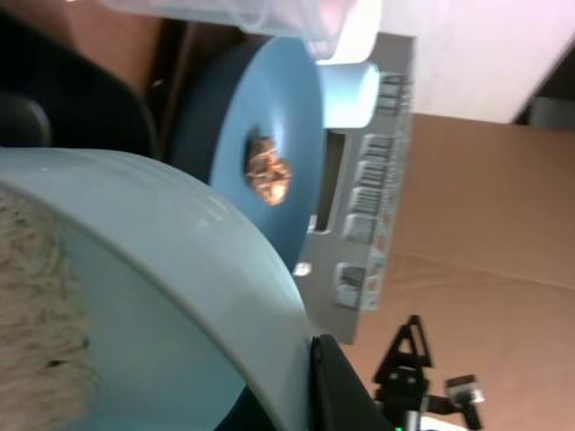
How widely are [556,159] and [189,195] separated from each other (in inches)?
46.07

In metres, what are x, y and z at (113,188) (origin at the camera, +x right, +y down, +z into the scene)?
(-0.033, -0.005, 0.074)

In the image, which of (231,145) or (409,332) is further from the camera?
(409,332)

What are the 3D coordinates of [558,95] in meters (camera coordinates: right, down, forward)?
(0.674, -0.299, 0.931)

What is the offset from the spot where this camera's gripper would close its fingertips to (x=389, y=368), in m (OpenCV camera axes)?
(0.127, 0.160, 0.391)

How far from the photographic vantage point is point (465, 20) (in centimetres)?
66.5

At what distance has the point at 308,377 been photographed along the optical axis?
81 millimetres

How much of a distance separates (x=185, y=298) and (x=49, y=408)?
10.9cm

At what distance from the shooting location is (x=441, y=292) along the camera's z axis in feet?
3.378

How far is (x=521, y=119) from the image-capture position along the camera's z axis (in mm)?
1027

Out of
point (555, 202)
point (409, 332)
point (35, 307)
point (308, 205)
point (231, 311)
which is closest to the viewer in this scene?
point (231, 311)

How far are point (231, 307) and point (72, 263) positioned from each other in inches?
3.21

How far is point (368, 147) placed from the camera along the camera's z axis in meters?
0.557

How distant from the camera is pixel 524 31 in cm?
66.5

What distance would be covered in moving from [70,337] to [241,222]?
80 millimetres

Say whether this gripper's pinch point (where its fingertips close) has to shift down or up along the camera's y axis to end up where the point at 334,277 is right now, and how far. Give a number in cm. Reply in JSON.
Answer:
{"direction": "down", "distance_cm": 5.3}

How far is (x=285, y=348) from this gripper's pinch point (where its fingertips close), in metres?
0.020

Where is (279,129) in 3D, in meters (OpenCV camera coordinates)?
(-0.006, -0.074, 0.336)

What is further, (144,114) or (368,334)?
(368,334)

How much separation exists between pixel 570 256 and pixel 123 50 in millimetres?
1119

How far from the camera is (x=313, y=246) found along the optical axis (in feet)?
1.821

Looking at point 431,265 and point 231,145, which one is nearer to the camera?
point 231,145

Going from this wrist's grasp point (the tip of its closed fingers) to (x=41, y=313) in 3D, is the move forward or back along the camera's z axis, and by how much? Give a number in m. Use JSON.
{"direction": "forward", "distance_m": 0.034}

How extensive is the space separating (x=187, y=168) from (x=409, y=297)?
97.7 cm

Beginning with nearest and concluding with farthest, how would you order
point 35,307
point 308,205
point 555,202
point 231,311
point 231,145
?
point 231,311
point 35,307
point 231,145
point 308,205
point 555,202

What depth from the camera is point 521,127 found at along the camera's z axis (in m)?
1.028

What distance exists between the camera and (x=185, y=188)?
9.2cm
